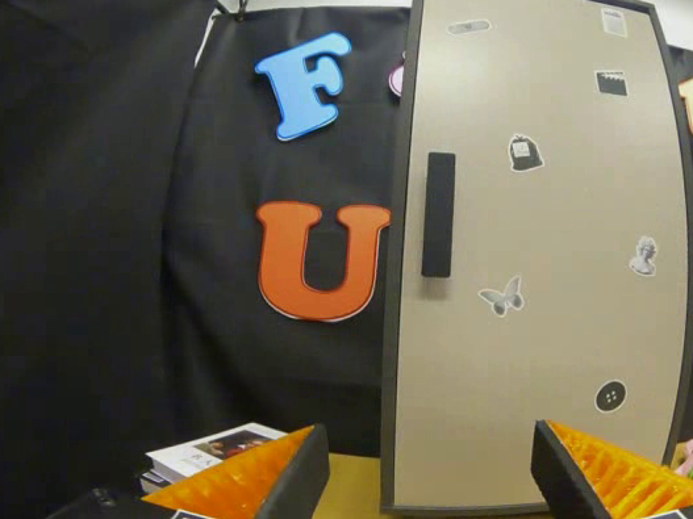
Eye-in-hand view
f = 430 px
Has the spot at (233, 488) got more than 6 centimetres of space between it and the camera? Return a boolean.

true

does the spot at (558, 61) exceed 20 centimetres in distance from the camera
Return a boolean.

true

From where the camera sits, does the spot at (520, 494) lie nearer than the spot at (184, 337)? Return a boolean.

true

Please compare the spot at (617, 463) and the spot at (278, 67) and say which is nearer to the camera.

spot at (617, 463)

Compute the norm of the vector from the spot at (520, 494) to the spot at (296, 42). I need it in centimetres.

128.9

